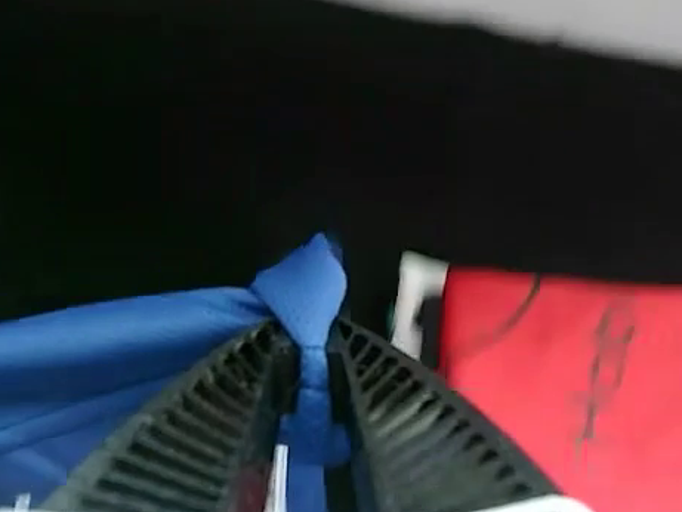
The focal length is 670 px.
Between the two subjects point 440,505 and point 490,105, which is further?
point 490,105

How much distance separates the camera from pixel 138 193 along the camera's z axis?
1.027 ft

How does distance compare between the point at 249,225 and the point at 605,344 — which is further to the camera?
the point at 249,225

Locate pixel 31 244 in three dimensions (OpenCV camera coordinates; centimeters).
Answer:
(-13.7, -0.5, 30.1)

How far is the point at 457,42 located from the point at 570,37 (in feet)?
0.21

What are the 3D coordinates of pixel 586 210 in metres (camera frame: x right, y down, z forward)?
(0.122, -0.022, 0.333)

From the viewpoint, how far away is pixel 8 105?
320mm

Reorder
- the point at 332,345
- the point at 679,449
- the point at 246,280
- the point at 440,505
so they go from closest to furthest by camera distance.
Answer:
the point at 440,505
the point at 332,345
the point at 679,449
the point at 246,280

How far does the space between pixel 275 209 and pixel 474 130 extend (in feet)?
0.36

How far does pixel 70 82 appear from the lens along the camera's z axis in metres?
0.33

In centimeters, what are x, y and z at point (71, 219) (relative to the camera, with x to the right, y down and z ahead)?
(-12.2, -1.7, 30.6)

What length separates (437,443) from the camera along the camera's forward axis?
94 millimetres

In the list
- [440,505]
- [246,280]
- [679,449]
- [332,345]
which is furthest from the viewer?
[246,280]

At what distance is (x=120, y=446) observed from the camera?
0.303ft

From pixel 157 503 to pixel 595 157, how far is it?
0.31m

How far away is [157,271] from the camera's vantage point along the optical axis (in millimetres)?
303

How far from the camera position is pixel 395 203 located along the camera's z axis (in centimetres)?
32.4

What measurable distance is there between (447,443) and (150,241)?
9.36 inches

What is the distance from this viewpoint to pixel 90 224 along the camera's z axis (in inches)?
12.06

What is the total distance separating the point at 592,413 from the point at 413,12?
9.05 inches

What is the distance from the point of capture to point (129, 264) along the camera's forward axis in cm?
30.3

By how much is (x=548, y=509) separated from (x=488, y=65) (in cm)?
30.8

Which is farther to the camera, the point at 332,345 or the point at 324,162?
the point at 324,162
